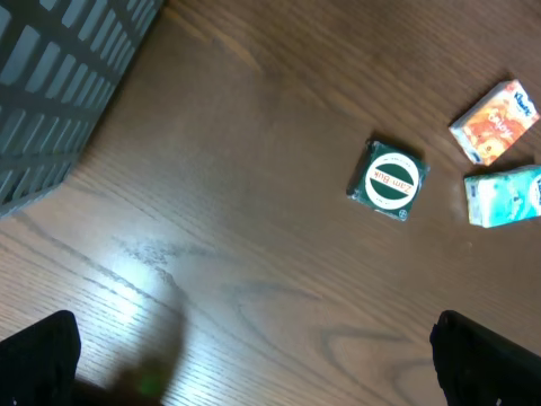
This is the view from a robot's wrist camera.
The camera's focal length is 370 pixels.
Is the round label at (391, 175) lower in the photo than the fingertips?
No.
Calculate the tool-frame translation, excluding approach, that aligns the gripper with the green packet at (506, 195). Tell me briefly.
You'd move 10.1in right and 3.2in down.
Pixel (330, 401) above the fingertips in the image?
No.
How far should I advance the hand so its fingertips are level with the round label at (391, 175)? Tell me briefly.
I'd say 10.5in.
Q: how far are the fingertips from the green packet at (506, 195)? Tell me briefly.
14.8in from the fingertips.
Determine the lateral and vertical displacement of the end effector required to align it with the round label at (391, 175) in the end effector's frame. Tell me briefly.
Move the gripper 5.4in right and 2.4in down.
